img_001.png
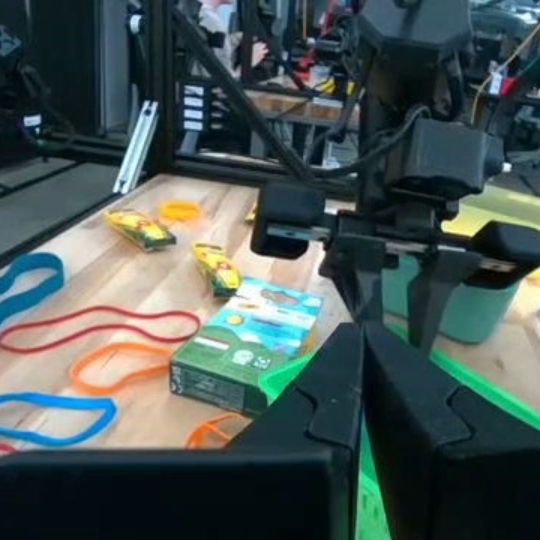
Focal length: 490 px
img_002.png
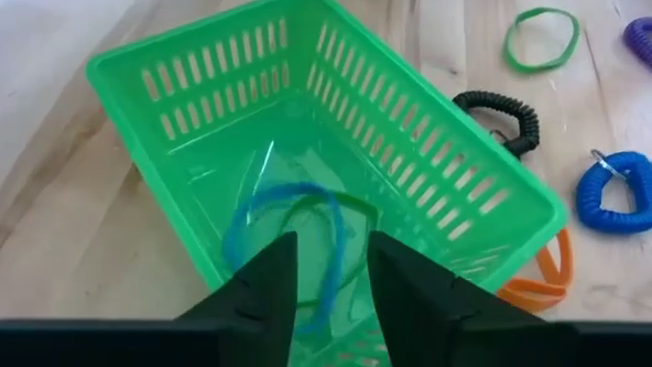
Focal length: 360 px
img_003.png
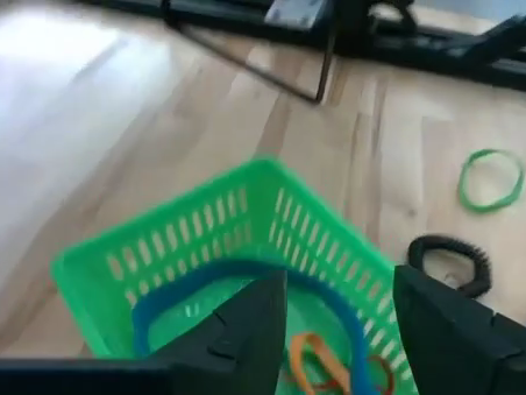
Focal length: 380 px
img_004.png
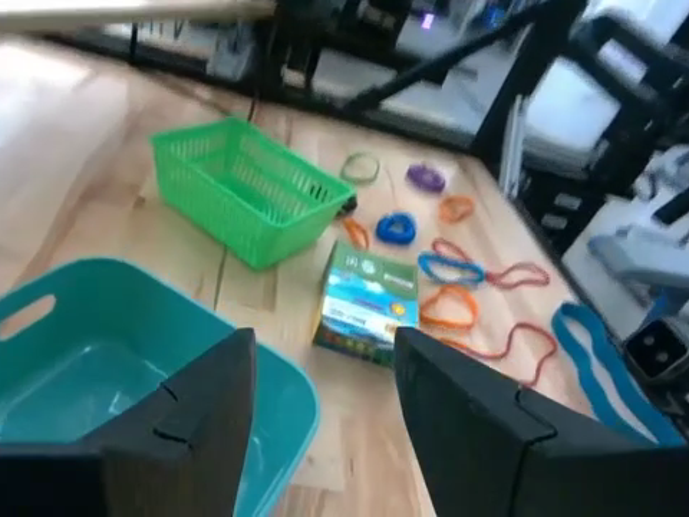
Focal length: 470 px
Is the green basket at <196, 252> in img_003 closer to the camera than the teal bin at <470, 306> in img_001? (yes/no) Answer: Yes.
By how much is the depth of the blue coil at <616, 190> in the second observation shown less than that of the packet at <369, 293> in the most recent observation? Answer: 14.7 centimetres.
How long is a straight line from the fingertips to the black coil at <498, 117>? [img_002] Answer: 16.4 centimetres.
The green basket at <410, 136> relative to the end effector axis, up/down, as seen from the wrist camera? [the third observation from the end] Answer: 2.0 centimetres up.
